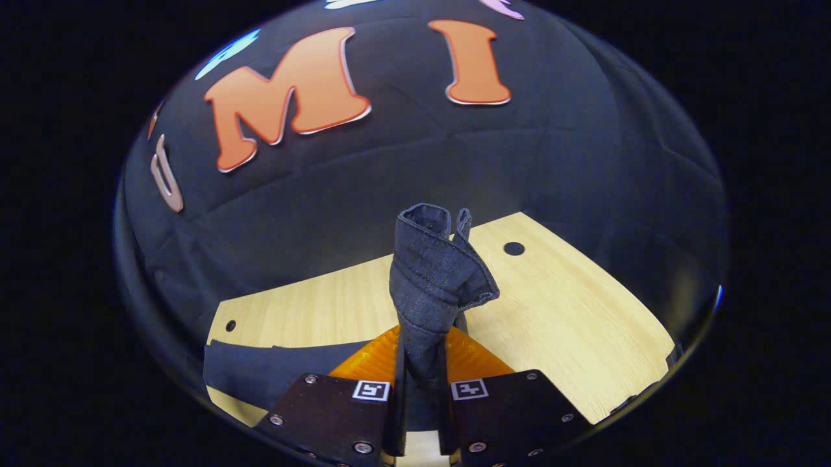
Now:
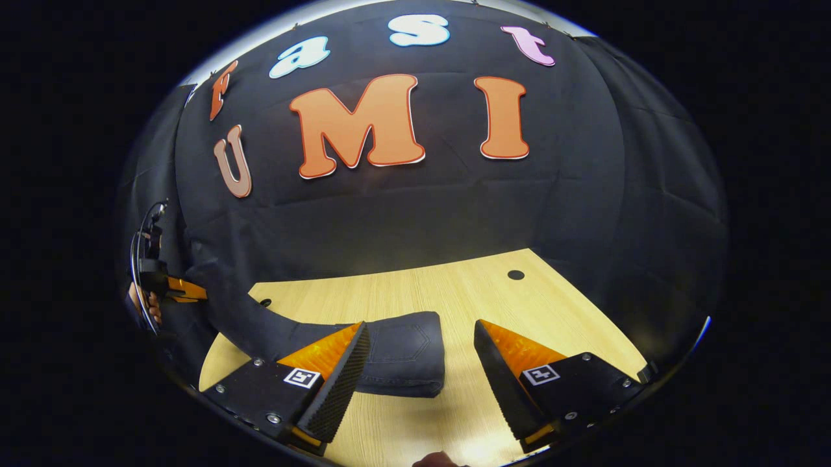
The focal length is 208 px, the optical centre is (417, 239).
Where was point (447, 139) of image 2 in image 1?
[398, 84]
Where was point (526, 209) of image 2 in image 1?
[514, 166]
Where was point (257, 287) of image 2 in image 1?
[222, 307]
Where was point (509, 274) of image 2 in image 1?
[505, 248]
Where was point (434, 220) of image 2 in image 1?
[398, 193]
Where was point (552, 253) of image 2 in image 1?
[549, 215]
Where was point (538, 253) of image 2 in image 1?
[534, 216]
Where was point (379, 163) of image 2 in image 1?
[308, 129]
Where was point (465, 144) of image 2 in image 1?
[425, 90]
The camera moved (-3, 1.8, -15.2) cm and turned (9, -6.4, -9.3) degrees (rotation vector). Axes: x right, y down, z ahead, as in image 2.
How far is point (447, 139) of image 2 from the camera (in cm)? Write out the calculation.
Same point in image 1: (398, 84)
Lens distortion: too large to triangulate
Estimated depth ≈ 48.2 cm
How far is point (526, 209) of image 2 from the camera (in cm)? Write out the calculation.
Same point in image 1: (514, 166)
Lens distortion: too large to triangulate
Estimated depth ≈ 61.3 cm
